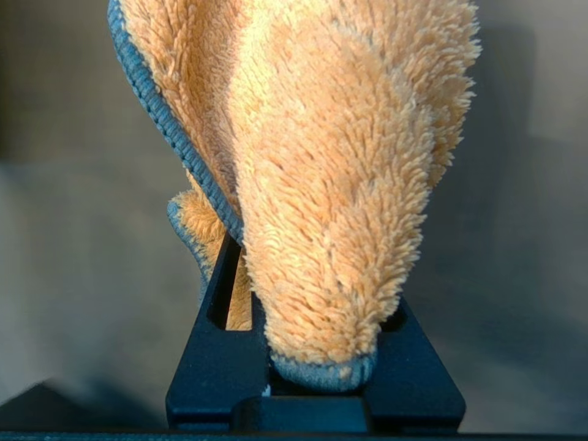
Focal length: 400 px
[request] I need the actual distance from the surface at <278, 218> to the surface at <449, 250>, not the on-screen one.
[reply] 9.8 cm
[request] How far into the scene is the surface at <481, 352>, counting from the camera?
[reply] 15.6 cm
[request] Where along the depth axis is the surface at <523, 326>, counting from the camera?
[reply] 14.4 cm
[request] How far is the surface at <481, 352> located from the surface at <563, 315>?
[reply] 3.3 cm
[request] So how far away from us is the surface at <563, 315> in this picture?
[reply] 13.5 cm
